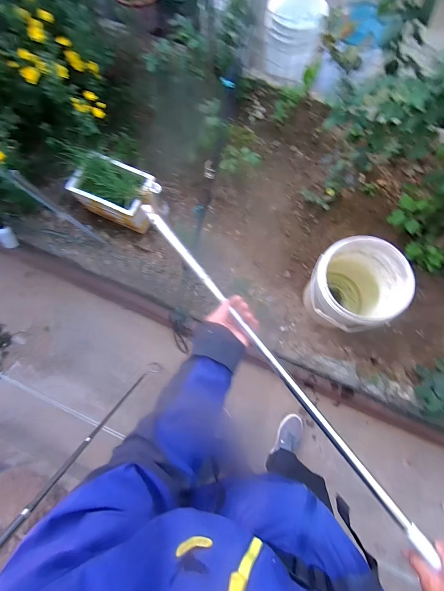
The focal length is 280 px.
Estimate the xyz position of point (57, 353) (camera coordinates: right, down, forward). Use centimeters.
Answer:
(-82.3, 28.9, 138.6)

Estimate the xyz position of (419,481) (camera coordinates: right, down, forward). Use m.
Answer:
(0.887, 0.837, 1.243)

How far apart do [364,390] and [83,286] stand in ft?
4.614

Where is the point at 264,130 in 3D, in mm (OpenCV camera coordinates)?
(249, -976, 1630)

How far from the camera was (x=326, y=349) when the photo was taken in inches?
49.30

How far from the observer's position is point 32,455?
3.990ft

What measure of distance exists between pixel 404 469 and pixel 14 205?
1.997 m

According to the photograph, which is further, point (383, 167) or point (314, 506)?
point (383, 167)

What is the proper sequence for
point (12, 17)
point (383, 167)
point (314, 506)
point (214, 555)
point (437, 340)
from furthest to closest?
point (383, 167)
point (437, 340)
point (12, 17)
point (314, 506)
point (214, 555)

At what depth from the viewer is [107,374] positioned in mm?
1326

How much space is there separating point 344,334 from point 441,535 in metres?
0.964

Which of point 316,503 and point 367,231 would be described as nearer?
point 316,503

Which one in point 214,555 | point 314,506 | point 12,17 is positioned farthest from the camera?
point 12,17

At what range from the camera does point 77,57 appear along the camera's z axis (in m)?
1.146

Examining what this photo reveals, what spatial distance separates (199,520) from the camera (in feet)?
0.841

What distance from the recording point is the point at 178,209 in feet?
4.666

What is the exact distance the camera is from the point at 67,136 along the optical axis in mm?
1133

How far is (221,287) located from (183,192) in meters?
0.565

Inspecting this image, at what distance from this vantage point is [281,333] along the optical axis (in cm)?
119.8

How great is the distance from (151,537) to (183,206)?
4.518ft

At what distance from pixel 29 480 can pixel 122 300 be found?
797 mm

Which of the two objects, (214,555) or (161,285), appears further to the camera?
(161,285)

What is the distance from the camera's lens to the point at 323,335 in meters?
1.264
